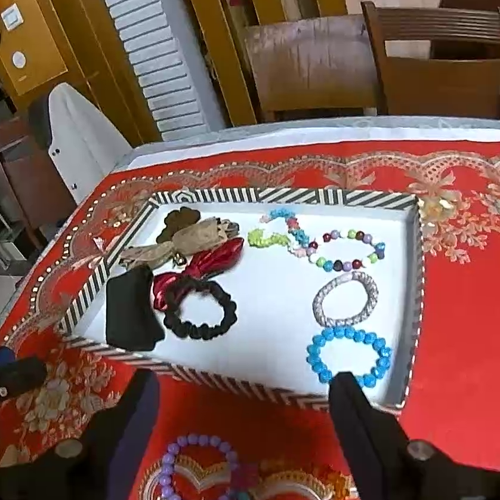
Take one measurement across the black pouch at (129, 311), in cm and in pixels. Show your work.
True size: about 4.7 cm
Edges: (105, 316), (152, 307)
Size in pixels = sqrt((152 - 105)^2 + (316 - 307)^2) = 48 px
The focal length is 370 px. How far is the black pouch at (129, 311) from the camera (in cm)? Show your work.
Depth = focal length * true size / size in pixels = 370 * 4.7 / 48 = 36.2 cm
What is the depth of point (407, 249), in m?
0.337
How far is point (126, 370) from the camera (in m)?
0.332
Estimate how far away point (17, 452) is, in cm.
29.4
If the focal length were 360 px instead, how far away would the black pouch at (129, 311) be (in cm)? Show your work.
Depth = focal length * true size / size in pixels = 360 * 4.7 / 48 = 35.2 cm
